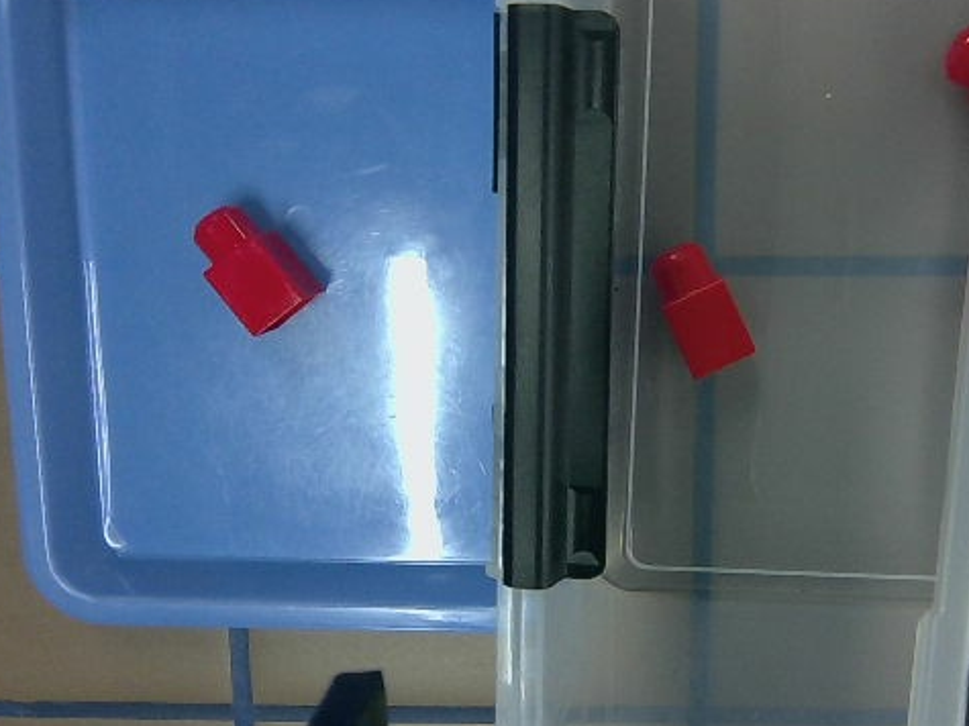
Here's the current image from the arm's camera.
From the wrist cam's point of view, where is the blue tray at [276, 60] relative to the gripper's aim, horizontally and vertically (meters)? A rough figure will do. -> Left 0.16 m; up 0.16 m
Is the gripper going to be short of the blue tray even after moving 0.2 m in the direction it points? (yes/no) -> Yes
